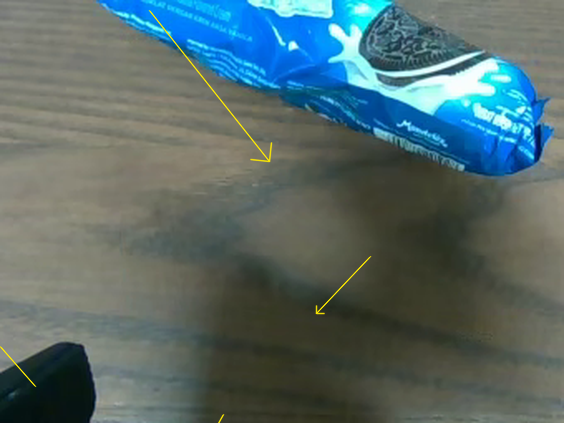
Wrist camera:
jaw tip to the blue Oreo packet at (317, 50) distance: 13 cm
